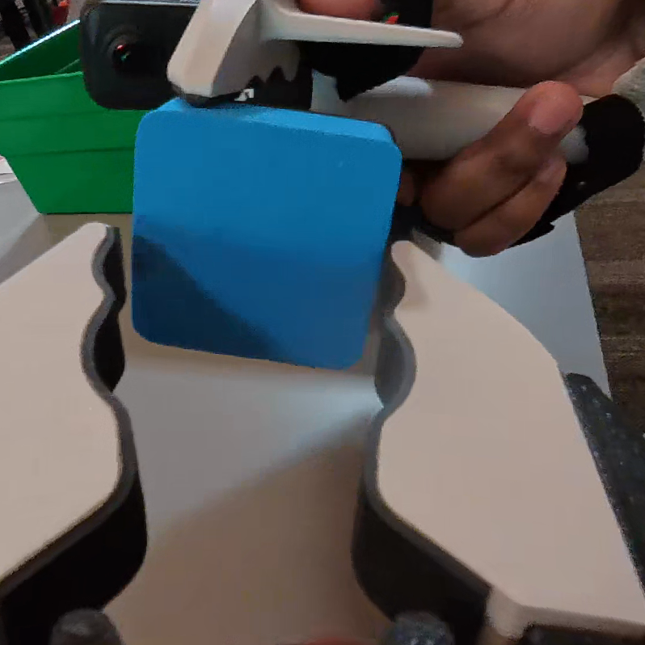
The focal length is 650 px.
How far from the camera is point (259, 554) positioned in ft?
0.716

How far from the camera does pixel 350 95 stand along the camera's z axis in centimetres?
19.8

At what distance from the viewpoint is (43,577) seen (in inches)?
2.52

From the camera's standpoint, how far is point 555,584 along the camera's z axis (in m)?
0.068

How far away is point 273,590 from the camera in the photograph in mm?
208

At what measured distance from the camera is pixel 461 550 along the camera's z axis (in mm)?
70

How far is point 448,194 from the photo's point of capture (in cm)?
20.1

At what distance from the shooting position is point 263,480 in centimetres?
24.2

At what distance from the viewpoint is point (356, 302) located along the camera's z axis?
0.133 m
